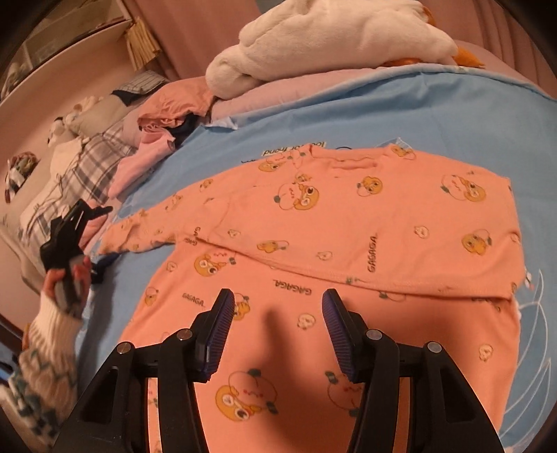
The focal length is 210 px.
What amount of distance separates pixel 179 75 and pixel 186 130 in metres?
1.08

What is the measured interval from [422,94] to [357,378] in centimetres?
35.3

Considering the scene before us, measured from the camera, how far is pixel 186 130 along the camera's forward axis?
480 millimetres

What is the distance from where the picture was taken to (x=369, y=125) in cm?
26.0

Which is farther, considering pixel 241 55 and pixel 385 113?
pixel 241 55

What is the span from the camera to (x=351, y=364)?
0.220 ft

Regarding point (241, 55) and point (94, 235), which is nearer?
point (241, 55)

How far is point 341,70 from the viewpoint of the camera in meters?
0.29

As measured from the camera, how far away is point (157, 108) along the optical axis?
434 mm

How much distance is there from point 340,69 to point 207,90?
1.124 feet

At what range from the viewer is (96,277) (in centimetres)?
31.1

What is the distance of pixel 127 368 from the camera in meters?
0.05

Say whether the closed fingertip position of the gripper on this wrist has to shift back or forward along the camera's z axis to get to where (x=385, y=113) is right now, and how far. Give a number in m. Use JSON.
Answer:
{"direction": "forward", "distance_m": 0.118}

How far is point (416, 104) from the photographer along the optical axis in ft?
0.73

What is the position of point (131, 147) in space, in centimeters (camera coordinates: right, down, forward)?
(-63.9, -39.5, 71.0)

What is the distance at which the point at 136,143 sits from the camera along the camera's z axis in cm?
66.7

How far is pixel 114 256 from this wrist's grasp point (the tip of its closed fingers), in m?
0.38

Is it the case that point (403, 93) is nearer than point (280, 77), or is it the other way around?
point (403, 93)

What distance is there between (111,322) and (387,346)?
1.174 feet

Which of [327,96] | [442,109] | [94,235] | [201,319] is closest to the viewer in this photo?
[201,319]

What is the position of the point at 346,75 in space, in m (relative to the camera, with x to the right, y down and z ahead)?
(0.118, -0.284, 0.281)

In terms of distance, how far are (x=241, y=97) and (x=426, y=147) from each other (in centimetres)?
41.3

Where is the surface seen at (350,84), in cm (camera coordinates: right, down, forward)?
(11.8, -25.5, 27.3)

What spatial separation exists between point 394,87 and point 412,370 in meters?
0.35

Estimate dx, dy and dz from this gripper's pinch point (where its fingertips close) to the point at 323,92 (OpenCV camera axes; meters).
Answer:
(0.073, -0.282, 0.168)

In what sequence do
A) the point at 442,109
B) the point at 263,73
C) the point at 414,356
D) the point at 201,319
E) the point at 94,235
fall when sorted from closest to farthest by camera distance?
the point at 414,356, the point at 201,319, the point at 442,109, the point at 263,73, the point at 94,235

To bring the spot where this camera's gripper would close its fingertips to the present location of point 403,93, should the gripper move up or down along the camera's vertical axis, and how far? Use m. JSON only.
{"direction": "up", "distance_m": 0.249}
